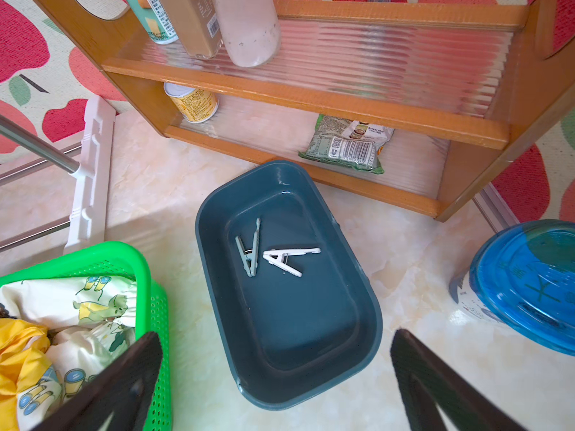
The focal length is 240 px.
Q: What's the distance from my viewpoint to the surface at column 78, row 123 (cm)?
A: I'd estimate 54.2 centimetres.
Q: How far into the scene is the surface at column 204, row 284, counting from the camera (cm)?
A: Roughly 35.3 centimetres.
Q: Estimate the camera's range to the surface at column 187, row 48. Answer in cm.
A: 29.1 centimetres or so.
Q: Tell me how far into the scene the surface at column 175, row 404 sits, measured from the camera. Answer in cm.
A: 30.5 centimetres from the camera.
